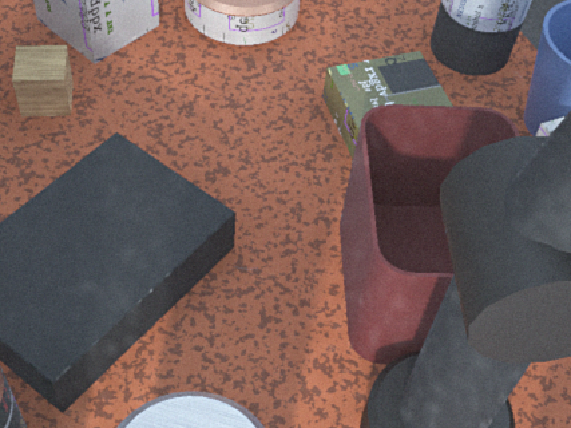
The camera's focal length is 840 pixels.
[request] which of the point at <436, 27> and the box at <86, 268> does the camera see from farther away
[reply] The point at <436, 27>
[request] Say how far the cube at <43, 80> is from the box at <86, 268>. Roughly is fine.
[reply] About 15 centimeters
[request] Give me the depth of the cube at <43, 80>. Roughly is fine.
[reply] About 54 centimeters
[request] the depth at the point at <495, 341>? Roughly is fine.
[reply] About 29 centimeters
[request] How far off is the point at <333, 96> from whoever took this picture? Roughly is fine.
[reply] About 57 centimeters
